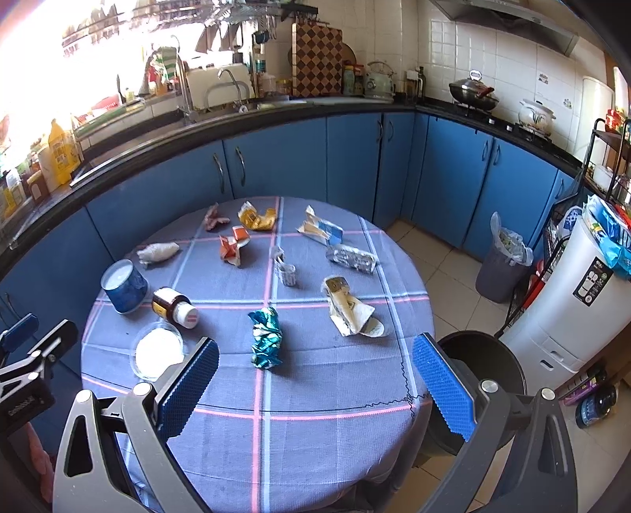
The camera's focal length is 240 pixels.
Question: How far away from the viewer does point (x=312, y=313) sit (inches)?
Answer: ~12.4 in

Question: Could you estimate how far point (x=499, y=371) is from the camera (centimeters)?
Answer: ~32.4 cm

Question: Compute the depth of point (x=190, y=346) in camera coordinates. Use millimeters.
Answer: ~275 mm

